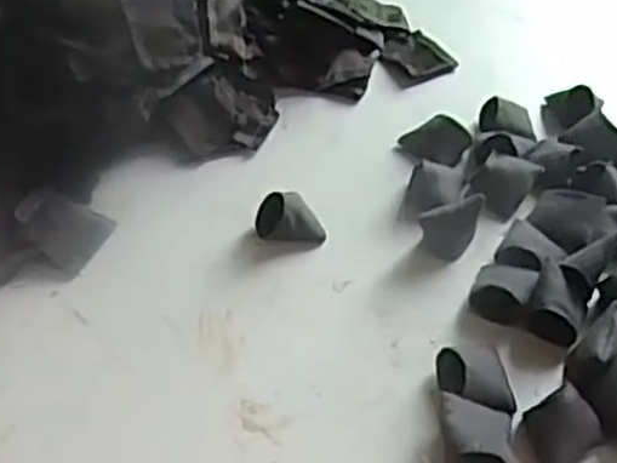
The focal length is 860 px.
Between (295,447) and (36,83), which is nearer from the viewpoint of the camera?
(295,447)

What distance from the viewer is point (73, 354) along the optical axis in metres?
0.49

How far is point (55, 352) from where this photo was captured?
0.49 m

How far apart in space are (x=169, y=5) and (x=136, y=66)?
5.2 cm

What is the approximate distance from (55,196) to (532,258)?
0.30 m

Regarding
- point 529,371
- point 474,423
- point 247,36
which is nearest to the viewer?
point 474,423

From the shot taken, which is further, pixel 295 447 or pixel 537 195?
pixel 537 195

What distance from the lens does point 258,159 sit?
0.60 meters

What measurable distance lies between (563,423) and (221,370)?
0.18 meters

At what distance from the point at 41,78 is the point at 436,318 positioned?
0.956ft

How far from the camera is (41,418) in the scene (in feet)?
1.54

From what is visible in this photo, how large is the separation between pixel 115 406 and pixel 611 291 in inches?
11.43

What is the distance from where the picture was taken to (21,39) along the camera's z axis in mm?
553

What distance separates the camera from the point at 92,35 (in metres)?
0.56

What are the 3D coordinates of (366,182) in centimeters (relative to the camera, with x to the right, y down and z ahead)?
(4.0, -3.4, 59.4)

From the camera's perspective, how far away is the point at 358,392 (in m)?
0.48

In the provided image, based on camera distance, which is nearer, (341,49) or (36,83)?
(36,83)

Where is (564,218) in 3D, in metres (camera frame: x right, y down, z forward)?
(0.163, -0.008, 0.553)

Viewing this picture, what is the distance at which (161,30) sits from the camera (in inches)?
22.59

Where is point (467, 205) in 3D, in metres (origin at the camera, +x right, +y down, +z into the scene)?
(0.098, -0.016, 0.534)

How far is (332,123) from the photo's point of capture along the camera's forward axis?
0.63m

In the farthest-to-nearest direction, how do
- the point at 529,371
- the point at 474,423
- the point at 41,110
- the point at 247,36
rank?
the point at 247,36, the point at 41,110, the point at 529,371, the point at 474,423

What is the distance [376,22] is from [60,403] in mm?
396
